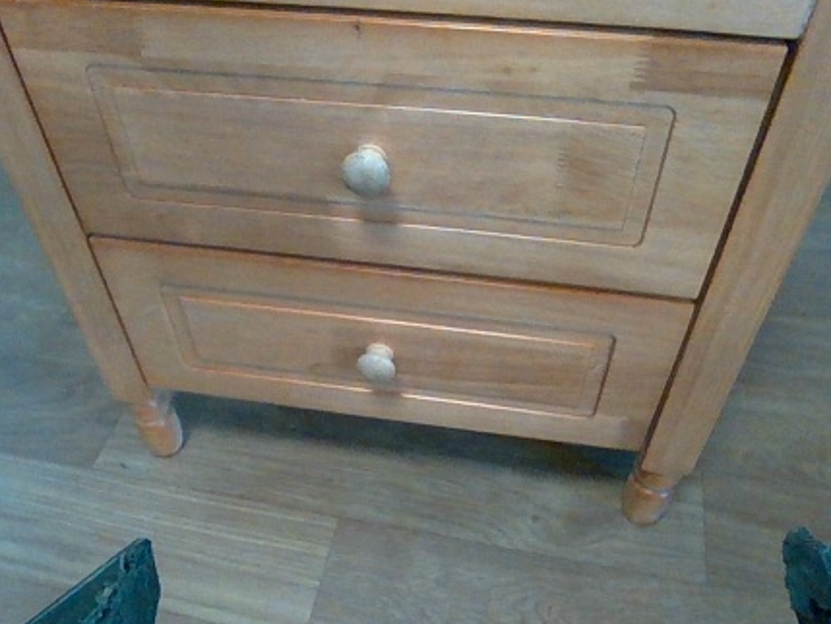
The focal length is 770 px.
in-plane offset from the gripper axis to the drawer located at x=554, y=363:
right: 97 millimetres; down: 179 millimetres
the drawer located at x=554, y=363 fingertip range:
436 millimetres
